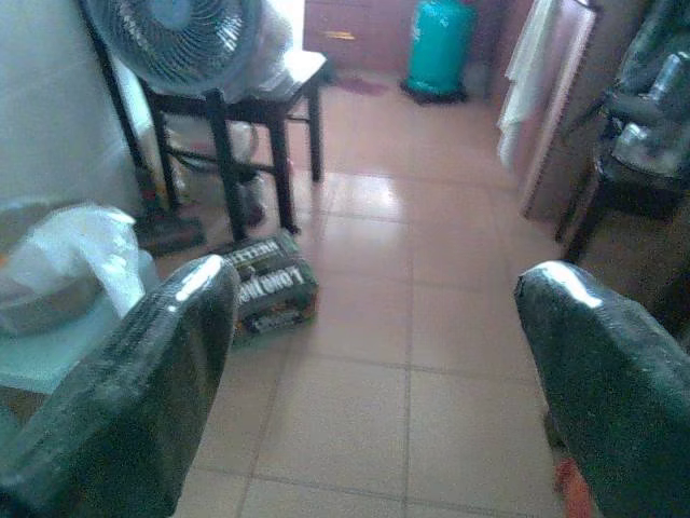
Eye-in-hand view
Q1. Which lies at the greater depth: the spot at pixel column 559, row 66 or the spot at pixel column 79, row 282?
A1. spot at pixel column 559, row 66

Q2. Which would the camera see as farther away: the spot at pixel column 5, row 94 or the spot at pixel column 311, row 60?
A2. spot at pixel column 311, row 60

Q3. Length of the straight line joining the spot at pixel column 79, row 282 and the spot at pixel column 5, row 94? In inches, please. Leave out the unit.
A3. 18.1

